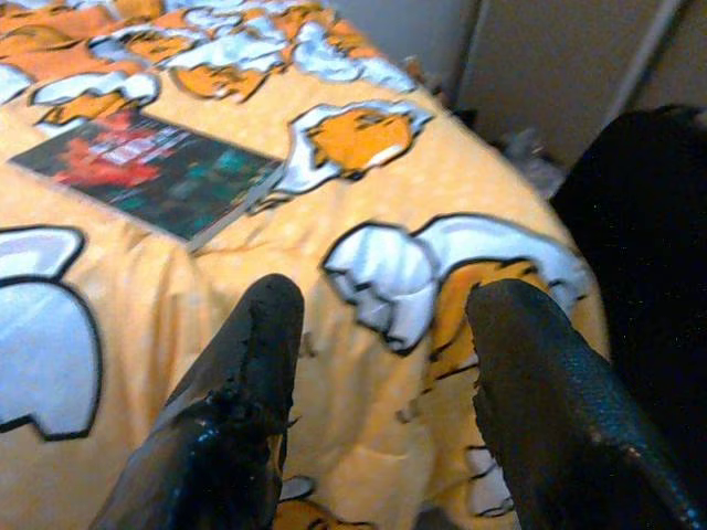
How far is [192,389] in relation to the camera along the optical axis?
2.50 inches

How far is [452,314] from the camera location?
0.40m

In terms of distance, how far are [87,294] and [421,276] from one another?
10.07 inches

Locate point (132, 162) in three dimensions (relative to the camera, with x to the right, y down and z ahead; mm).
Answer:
(-209, -93, 430)

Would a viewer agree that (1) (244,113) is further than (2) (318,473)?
Yes

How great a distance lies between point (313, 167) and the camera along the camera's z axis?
0.46 meters

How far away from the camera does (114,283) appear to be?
320 mm

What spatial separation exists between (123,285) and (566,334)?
31.6cm

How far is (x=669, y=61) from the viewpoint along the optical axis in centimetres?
101.2

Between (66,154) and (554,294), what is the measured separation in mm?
488

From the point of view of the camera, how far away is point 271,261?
367 millimetres

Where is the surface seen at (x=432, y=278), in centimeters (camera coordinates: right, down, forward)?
(7.0, 1.6, 39.4)

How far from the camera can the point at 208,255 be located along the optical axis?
35.6cm

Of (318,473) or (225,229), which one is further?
(318,473)

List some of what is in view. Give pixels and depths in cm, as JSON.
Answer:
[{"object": "book", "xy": [150, 166], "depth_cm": 42.9}]

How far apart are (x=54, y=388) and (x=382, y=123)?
42.9 cm

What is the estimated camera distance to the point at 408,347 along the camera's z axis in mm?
394

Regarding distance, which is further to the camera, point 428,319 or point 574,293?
point 574,293
